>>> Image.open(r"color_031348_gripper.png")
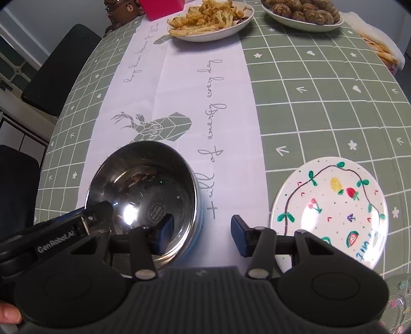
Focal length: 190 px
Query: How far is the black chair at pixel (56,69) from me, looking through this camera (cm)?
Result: 42.4
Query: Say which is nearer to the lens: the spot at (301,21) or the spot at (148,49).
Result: spot at (301,21)
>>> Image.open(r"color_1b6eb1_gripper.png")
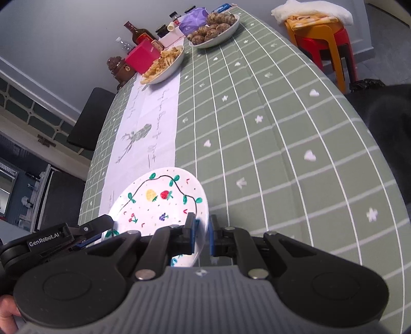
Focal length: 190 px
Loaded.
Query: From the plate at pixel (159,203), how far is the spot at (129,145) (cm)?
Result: 39.0
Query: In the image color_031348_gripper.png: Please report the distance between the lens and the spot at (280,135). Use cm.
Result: 22.0
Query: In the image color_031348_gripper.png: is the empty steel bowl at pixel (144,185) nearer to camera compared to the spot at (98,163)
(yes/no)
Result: yes
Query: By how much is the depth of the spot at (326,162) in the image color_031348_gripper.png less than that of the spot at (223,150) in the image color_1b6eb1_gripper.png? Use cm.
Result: 12.1
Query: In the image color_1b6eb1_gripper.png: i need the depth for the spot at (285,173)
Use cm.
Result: 22.6
